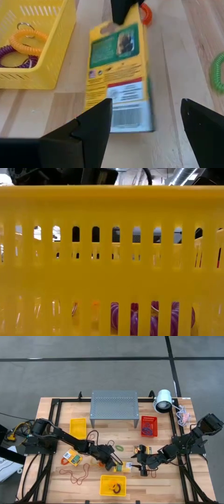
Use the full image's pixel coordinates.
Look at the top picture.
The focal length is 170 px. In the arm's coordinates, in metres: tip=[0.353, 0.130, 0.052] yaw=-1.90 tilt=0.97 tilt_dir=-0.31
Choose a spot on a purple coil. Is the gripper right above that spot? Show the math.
Purple coil: pixel (6, 56)
Where the gripper would land: (143, 134)
Offset right in the image ~ -0.173 m
Offset up in the image ~ 0.093 m
Image right, in the arm's axes = (cos(yaw), sin(yaw)) = (cos(-1.90), sin(-1.90)) = (-0.323, -0.946)
Image up, in the arm's axes = (-sin(yaw), cos(yaw)) = (0.946, -0.323)
Move = offset right * image right + offset up * image up = -0.173 * (-0.323, -0.946) + 0.093 * (0.946, -0.323) = (0.144, 0.134) m
Goal = tip + move = (0.353, 0.130) + (0.144, 0.134) = (0.497, 0.264) m
Length of the move = sqrt(0.144**2 + 0.134**2) = 0.197 m
Lined up (within 0.02 m)? 0.197 >= 0.02, so no
